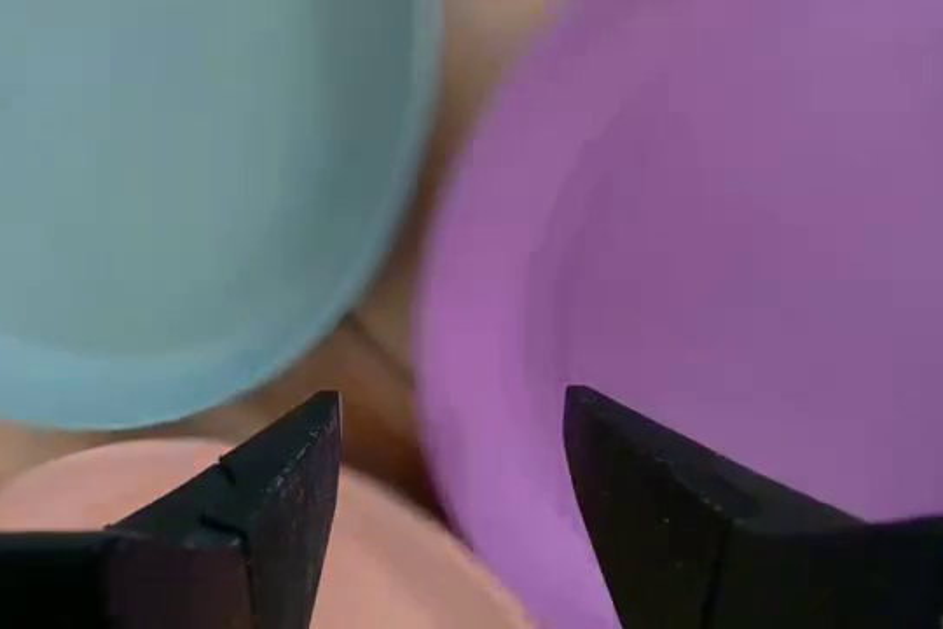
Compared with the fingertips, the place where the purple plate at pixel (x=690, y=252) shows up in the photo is higher.
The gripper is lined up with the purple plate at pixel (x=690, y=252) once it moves 5.7 cm right and 2.3 cm up.
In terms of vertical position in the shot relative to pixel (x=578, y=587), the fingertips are further up.
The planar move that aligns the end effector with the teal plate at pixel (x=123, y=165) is 7.8 cm left and 4.2 cm up.
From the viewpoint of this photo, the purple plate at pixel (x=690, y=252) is 13.1 cm away.
